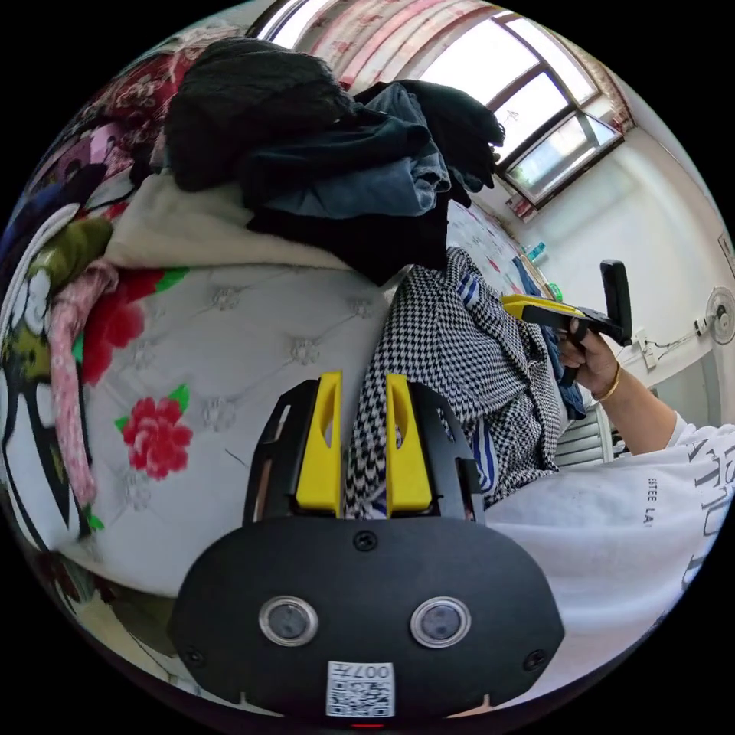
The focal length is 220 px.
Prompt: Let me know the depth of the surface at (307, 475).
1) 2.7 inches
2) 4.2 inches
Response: 1)

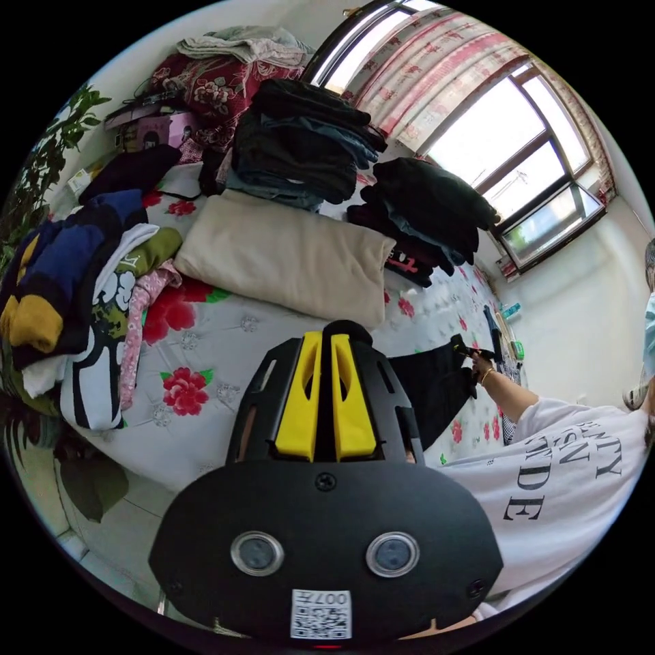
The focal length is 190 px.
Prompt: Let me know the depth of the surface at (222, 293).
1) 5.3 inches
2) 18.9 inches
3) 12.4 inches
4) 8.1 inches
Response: 3)

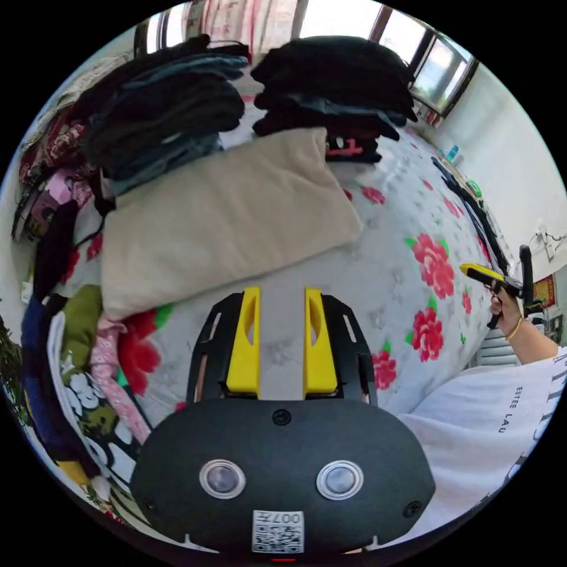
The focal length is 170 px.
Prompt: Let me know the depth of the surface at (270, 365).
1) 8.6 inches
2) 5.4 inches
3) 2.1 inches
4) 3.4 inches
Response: 1)

